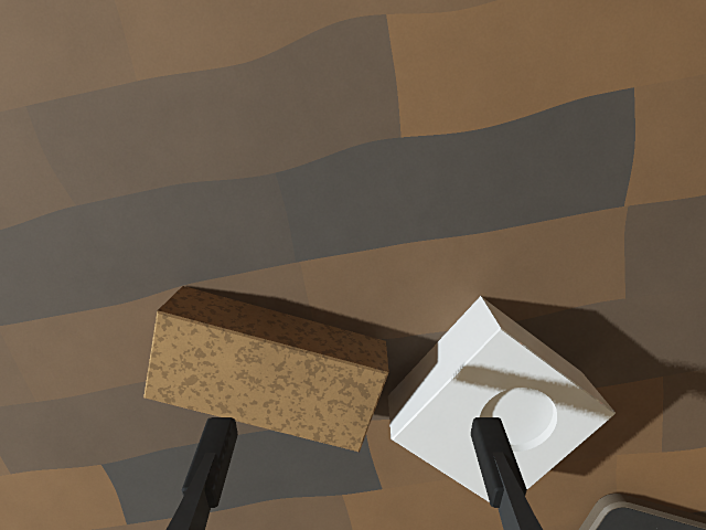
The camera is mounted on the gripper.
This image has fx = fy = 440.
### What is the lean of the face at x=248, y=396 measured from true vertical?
90°.

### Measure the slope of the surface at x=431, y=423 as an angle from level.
0°.

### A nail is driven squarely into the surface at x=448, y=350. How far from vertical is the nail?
90°.

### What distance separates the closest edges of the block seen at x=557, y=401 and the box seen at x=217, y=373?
1.0 centimeters.

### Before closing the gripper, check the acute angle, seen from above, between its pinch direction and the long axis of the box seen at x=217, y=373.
16°.

